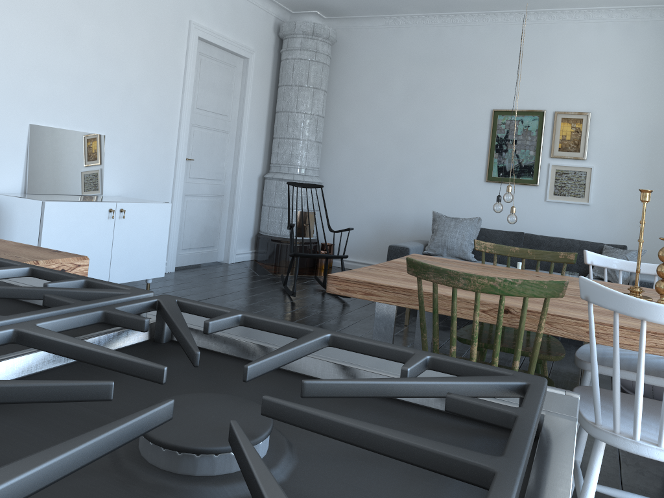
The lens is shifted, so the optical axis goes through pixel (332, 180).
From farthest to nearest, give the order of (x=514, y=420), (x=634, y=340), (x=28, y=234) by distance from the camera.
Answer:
(x=28, y=234) > (x=634, y=340) > (x=514, y=420)

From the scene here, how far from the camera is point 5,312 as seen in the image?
54cm

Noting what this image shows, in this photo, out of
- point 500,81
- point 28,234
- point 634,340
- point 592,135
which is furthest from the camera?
point 500,81

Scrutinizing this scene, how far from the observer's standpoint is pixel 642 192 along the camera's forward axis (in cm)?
211

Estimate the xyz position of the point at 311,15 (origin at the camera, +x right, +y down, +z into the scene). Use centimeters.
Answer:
(-25, -205, 709)

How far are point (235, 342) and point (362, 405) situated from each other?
0.13 m

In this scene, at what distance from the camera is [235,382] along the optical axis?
0.42m

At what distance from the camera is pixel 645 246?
571 cm

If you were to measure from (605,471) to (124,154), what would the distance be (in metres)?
4.19

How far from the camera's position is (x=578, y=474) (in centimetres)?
176

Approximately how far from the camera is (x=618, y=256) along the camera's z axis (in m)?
5.20

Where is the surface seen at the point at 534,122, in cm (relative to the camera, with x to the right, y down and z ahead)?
(220, -64, 620)

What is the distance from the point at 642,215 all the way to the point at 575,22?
458cm

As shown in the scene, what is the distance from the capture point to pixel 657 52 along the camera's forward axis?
18.8 ft

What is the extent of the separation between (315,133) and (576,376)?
414 centimetres

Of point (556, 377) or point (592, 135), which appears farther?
point (592, 135)

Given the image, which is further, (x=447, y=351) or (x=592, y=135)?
(x=592, y=135)

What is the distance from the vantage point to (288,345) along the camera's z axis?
1.29 ft

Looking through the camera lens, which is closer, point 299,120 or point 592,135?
point 592,135

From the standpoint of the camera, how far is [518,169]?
6.25m

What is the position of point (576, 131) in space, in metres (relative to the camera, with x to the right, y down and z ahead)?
(2.57, -0.52, 6.02)

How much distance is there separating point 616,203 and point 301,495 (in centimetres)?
628

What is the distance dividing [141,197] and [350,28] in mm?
3467
